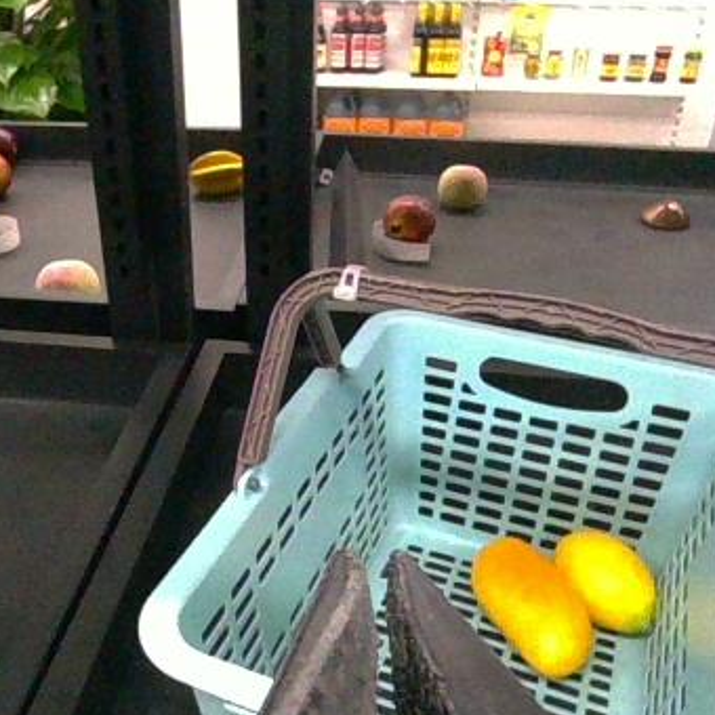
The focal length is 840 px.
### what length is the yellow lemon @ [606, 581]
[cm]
8.3 cm

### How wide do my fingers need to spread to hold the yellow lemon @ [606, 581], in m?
0.053 m

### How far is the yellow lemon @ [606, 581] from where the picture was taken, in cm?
60.3 cm

